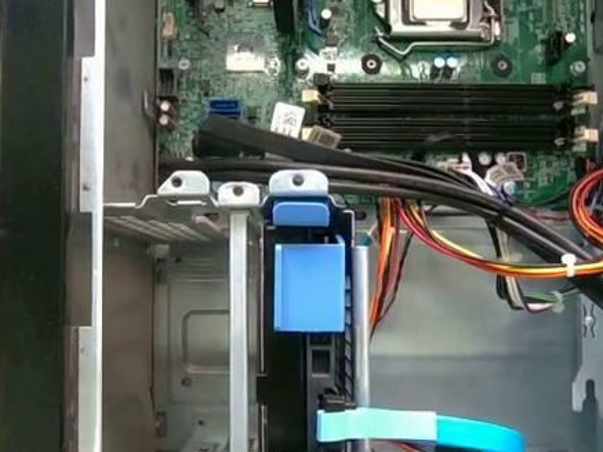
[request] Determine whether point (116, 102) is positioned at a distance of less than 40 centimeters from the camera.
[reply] Yes.
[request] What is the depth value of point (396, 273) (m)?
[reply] 0.315 meters.
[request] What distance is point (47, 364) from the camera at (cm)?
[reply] 14.1 centimeters.
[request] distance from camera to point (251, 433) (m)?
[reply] 0.161 meters.
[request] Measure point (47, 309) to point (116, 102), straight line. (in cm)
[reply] 12.9 centimeters.
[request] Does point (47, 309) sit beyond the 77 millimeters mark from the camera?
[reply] Yes.
